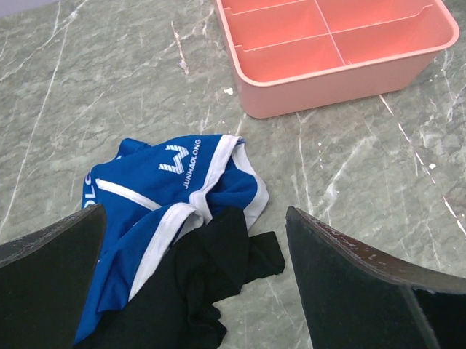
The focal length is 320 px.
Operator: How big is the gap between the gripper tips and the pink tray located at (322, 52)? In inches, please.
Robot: 12.3
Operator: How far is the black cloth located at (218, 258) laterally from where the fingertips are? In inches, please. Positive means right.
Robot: +0.6
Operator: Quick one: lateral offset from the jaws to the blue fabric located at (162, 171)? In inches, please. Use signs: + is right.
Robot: -1.8
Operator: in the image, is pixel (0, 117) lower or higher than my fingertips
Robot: higher
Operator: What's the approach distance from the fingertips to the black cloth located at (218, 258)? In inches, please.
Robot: 1.8
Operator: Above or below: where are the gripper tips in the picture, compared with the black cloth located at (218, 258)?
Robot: above
